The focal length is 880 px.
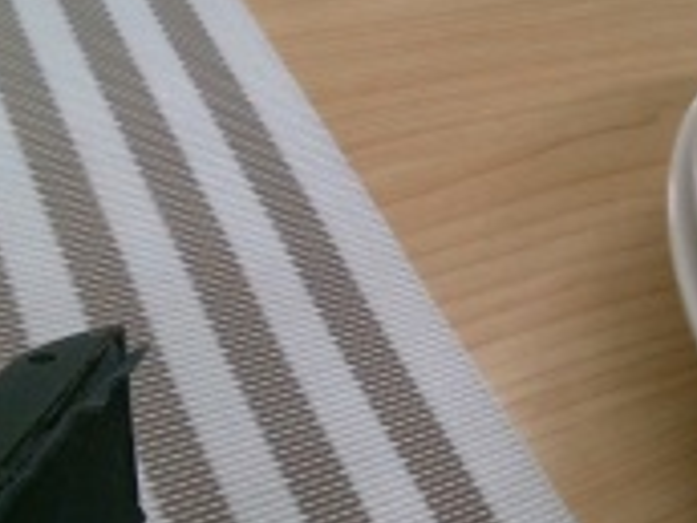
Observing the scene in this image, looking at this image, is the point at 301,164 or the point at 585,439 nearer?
the point at 585,439

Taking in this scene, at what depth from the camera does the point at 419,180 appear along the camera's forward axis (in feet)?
0.724

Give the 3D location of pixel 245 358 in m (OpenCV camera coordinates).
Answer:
(-0.020, 0.020, 0.175)

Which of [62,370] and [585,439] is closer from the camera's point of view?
[62,370]

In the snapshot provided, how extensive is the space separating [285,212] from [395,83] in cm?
6.2

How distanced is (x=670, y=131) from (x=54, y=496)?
0.224 meters

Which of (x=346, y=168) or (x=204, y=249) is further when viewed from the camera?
(x=346, y=168)

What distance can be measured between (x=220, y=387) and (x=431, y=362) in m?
0.044

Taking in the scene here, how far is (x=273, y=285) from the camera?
18.9cm

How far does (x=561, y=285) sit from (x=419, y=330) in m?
0.040

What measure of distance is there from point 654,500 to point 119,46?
0.552 ft

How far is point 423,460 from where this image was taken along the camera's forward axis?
6.60 inches

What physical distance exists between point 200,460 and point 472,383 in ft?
0.193

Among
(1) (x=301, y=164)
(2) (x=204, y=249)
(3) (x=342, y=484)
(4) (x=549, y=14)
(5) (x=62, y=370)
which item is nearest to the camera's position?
(5) (x=62, y=370)

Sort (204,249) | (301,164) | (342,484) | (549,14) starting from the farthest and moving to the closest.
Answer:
(549,14), (301,164), (204,249), (342,484)

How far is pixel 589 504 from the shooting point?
0.169 metres

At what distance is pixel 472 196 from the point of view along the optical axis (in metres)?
0.221

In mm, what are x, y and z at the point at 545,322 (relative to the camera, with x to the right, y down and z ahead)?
(45, 14, 198)

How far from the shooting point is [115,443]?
0.089 meters

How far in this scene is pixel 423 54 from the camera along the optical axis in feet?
0.840

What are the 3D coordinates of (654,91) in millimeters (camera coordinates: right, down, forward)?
(93, -51, 268)

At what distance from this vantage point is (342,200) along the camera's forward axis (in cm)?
21.0

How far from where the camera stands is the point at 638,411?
18.6cm
